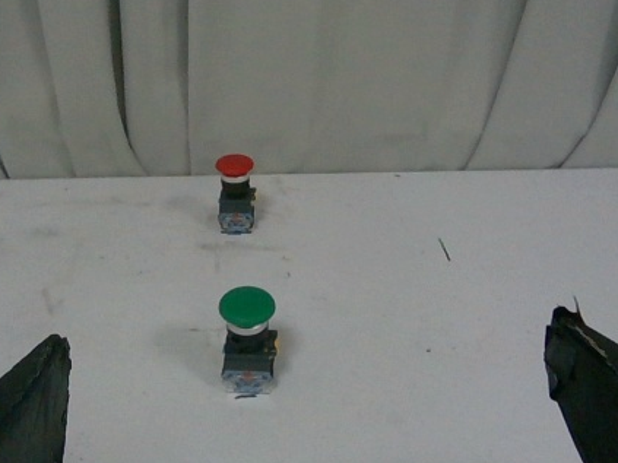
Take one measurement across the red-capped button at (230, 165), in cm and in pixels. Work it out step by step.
True size ≈ 3.7 cm
Endpoints: (215, 165), (253, 165)
Apparent size = 253 - 215 = 38 px
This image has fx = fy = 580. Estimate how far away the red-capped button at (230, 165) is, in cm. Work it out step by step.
Distance = focal length * true size / apparent size = 580 * 3.7 / 38 = 56.5 cm
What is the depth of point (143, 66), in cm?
60.9
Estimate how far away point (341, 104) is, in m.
0.639
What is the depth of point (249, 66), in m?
0.612
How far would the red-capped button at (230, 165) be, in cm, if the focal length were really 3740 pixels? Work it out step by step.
Distance = focal length * true size / apparent size = 3740 * 3.7 / 38 = 364.2 cm
